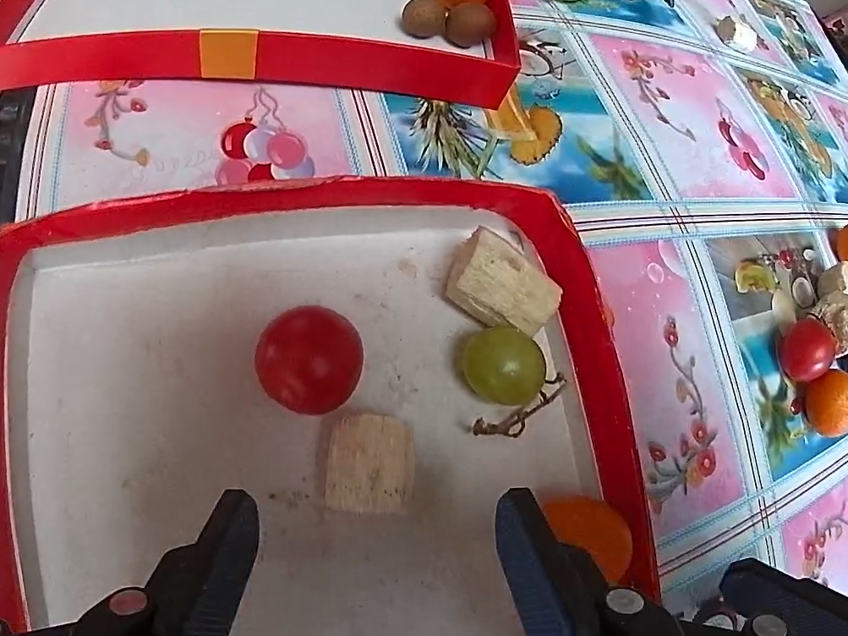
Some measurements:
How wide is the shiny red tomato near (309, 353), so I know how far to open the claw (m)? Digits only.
0.031
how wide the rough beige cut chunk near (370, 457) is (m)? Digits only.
0.026
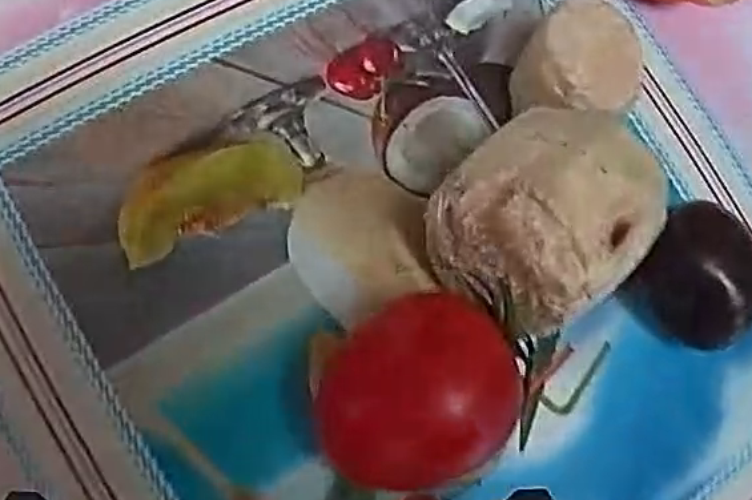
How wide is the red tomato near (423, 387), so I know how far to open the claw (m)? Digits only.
0.034
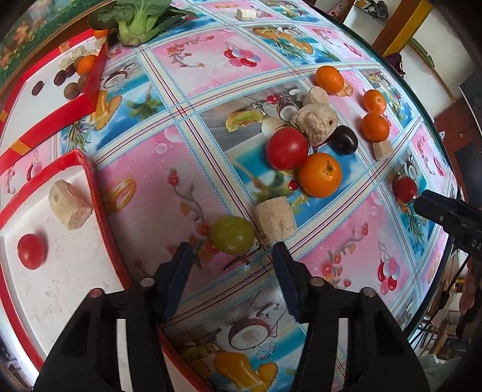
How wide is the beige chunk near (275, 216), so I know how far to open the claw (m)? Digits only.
0.024
